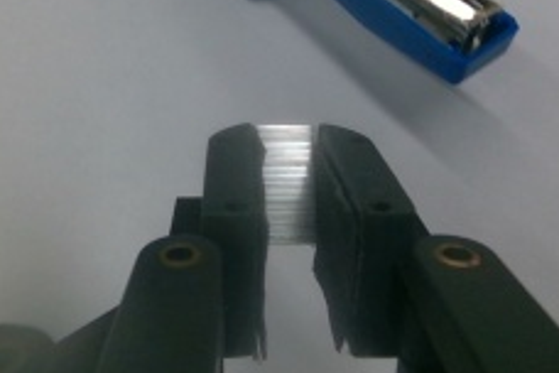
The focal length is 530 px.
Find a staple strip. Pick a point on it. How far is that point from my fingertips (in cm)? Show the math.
Where the fingertips would meet: pixel (279, 167), depth ≈ 11.2 cm
Staple strip: pixel (288, 180), depth ≈ 9.4 cm
Ahead = object depth − fingertip depth = 9.4 − 11.2 = -1.8 cm
Right of the fingertips ≈ 0.0 cm
Down from the fingertips ≈ 0.1 cm
Distance = √(ahead² + right² + down²) = √((-1.8)² + 0.0² + 0.1²) = 1.8 cm
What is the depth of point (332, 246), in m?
0.08
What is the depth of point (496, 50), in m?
0.15
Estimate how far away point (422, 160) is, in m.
0.17
